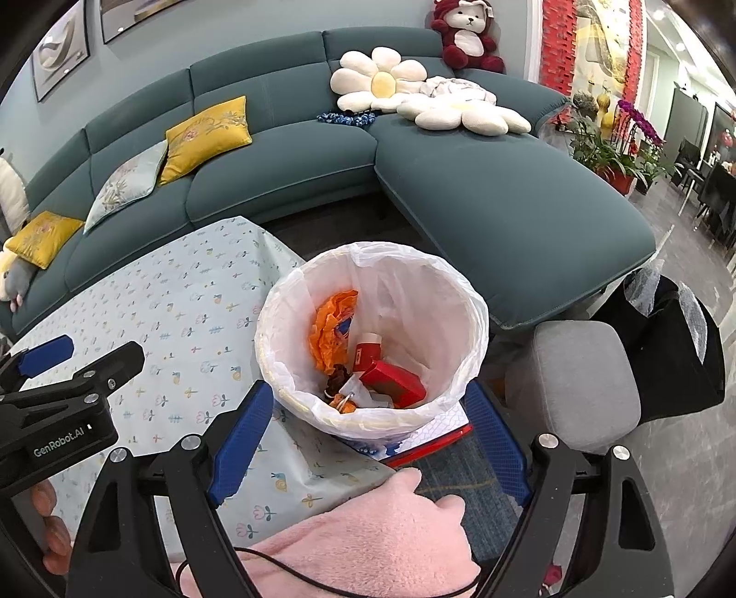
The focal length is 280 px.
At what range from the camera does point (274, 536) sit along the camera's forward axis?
16.9 centimetres

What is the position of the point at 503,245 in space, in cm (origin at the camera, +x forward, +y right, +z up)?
(50.0, 26.0, 12.5)

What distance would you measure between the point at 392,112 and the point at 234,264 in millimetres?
1060

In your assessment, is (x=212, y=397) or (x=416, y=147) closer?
(x=212, y=397)

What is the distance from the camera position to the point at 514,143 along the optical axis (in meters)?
0.734

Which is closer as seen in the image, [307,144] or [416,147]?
[416,147]

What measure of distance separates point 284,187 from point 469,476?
3.296 feet

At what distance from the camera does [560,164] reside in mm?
669

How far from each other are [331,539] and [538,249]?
0.562 m

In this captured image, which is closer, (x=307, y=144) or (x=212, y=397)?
(x=212, y=397)

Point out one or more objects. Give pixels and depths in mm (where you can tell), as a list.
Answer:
- pink-sleeved lap (368, 548): 139 mm
- red box (393, 384): 410 mm
- grey stool (584, 377): 432 mm
- orange crumpled wrapper (334, 322): 406 mm
- black bag (676, 350)
- small red-and-white carton (367, 352): 463 mm

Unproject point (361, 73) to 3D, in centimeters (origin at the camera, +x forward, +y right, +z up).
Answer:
(103.1, -3.8, 114.3)

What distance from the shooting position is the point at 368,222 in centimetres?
118.9

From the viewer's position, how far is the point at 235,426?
85 mm

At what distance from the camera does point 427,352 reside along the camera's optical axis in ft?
1.459

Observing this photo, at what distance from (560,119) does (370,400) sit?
1741 millimetres

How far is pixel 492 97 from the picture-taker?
3.337 ft

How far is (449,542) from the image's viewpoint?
0.158 metres
